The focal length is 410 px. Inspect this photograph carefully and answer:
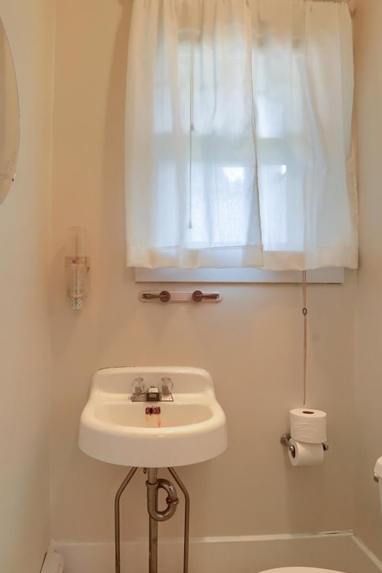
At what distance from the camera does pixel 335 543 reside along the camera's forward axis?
169 cm

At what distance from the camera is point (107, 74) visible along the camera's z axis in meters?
1.61

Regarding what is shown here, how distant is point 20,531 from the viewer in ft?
4.06

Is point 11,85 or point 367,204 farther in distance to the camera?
point 367,204

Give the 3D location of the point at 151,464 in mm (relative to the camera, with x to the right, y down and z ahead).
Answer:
(-110, 498, 1146)

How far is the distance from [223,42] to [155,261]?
2.85 ft

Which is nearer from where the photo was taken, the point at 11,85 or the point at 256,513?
the point at 11,85

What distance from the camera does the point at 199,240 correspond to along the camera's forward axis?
151 centimetres

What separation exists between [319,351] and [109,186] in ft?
3.58

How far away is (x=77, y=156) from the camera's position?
1609 mm

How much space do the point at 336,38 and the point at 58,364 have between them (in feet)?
5.56

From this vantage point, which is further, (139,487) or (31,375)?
(139,487)

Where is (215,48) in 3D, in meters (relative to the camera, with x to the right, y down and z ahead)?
(0.09, -0.90, 1.51)

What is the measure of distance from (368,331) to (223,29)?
1294mm

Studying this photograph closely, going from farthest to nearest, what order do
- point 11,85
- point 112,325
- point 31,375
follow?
point 112,325 > point 31,375 > point 11,85

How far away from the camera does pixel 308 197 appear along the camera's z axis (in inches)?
61.6

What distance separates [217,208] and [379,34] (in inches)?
35.1

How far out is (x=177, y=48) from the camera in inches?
59.4

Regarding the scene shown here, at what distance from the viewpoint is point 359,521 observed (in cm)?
166

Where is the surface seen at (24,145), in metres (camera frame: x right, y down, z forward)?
(-0.53, -0.45, 1.27)

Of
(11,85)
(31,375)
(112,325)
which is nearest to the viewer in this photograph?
(11,85)

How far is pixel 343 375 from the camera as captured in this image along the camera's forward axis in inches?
66.7

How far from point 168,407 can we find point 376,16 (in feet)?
5.46
